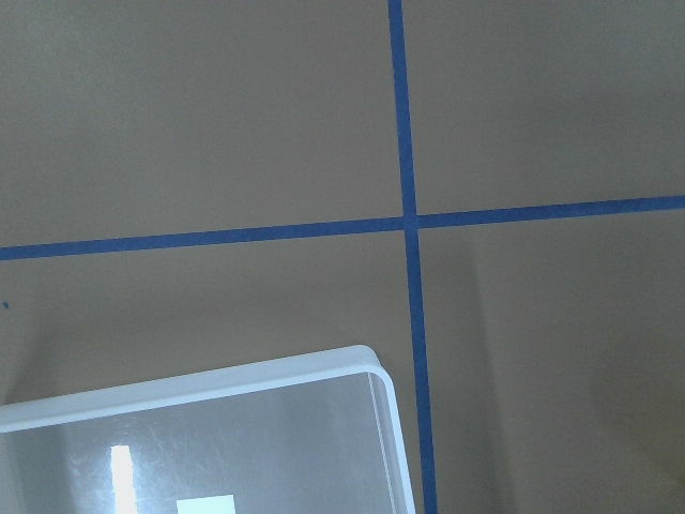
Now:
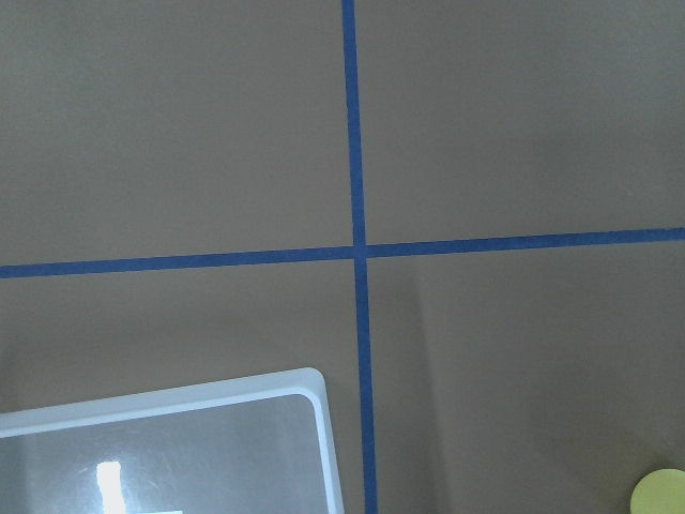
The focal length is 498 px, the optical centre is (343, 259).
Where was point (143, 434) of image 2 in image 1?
[189, 417]
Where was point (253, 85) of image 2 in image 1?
[292, 46]
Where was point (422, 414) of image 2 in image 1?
[479, 391]
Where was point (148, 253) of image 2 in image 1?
[186, 229]
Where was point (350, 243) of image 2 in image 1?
[400, 214]
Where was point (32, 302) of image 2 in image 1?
[66, 284]
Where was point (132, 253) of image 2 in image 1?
[169, 229]
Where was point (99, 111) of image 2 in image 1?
[128, 79]
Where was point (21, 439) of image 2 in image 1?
[60, 428]
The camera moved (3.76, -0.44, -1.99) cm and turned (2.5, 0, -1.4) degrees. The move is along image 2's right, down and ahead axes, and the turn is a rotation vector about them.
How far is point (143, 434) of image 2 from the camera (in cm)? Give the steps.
Same point in image 1: (189, 417)
Lens distortion: small
With the camera's turn undone = (189, 417) rotated by (-2.5, 0, 1.4) degrees = (183, 437)
Shift in x = 183 - 143 = 40 px
Pixels from centre = 183 - 343 = -160 px
Depth = (focal length · move right - pixels from centre · move ahead) / shift = (498 · 3.76 - (-160) · (-1.99)) / 40 = (1872.48 - 318.4) / 40 = 1554.08 / 40 = 38.9 cm
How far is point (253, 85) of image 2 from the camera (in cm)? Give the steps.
Same point in image 1: (292, 46)
Lens distortion: small
With the camera's turn undone = (292, 46) rotated by (-2.5, 0, 1.4) degrees = (298, 70)
Shift in x = 298 - 253 = 45 px
Pixels from centre = 298 - 343 = -45 px
Depth = (focal length · move right - pixels from centre · move ahead) / shift = (498 · 3.76 - (-45) · (-1.99)) / 45 = (1872.48 - 89.55) / 45 = 1782.93 / 45 = 39.6 cm
